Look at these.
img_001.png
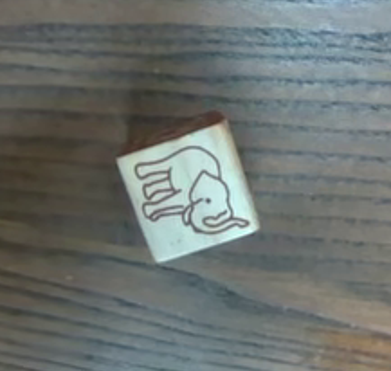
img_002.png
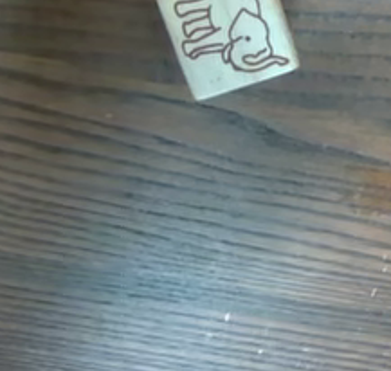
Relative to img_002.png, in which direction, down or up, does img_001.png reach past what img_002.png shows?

up

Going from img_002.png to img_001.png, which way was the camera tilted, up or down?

up

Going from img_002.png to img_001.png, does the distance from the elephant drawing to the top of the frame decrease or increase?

increase

